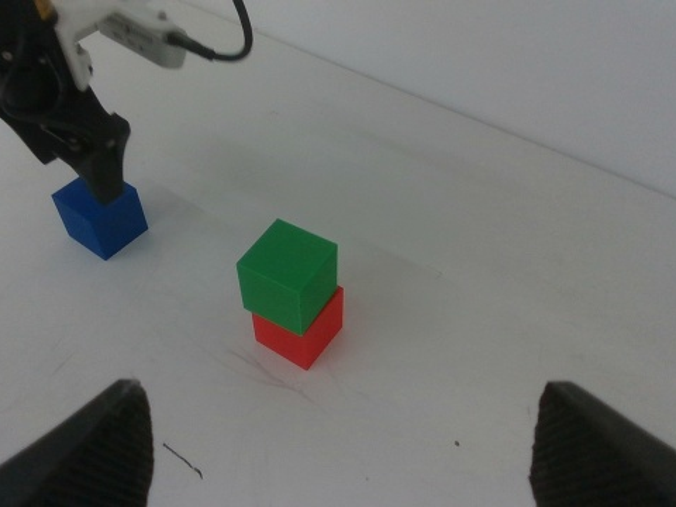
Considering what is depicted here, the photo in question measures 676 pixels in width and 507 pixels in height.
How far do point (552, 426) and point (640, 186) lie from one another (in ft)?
1.942

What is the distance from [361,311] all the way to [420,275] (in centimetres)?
6.6

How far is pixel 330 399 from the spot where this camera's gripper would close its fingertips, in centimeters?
37.0

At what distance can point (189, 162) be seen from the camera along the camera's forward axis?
25.68 inches

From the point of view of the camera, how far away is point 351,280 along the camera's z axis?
554 mm

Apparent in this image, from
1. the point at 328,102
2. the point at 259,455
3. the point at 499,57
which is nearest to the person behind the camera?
the point at 259,455

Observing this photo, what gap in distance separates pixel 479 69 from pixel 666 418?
36.8 centimetres

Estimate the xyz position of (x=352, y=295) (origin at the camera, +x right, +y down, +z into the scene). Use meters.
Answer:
(0.013, 0.035, 0.544)

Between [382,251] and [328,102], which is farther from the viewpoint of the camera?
[328,102]

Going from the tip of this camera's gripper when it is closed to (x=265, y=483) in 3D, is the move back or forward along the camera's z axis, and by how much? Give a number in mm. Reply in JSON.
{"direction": "forward", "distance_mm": 319}

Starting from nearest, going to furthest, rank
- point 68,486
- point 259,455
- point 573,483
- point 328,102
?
point 68,486, point 573,483, point 259,455, point 328,102

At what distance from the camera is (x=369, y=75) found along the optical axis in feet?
2.456

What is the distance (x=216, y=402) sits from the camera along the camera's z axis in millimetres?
478

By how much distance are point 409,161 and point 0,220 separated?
0.405 m

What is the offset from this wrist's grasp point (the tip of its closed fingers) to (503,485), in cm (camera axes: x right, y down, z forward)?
(11.0, 12.5, 32.0)

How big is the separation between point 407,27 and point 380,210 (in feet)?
0.684

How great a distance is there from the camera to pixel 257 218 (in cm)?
60.2

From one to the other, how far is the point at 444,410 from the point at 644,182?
329 millimetres

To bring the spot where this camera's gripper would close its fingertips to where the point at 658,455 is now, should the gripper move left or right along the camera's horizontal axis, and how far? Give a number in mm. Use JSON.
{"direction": "right", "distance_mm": 43}

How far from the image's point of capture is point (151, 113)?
0.706 meters

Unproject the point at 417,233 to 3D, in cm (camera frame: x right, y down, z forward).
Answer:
(7.3, -1.9, 59.2)

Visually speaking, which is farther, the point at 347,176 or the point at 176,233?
the point at 347,176

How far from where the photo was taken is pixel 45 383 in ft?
1.599

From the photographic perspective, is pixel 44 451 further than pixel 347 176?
No

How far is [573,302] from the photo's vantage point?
546mm

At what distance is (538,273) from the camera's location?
565 mm

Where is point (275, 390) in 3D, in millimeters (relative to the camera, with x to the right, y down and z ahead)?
(-48, 105, 484)
